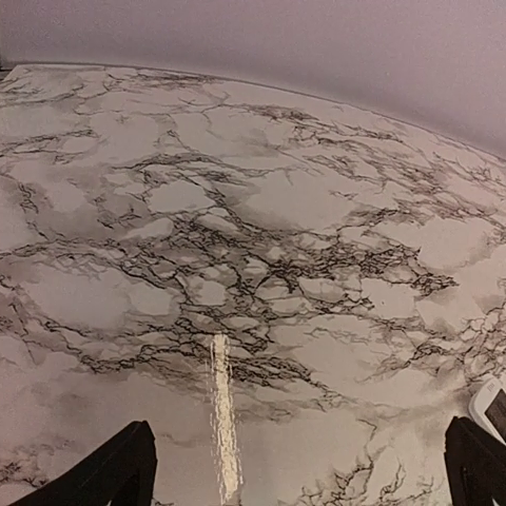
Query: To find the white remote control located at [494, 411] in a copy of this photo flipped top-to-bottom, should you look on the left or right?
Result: right
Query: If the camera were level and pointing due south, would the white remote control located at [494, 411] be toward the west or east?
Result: west
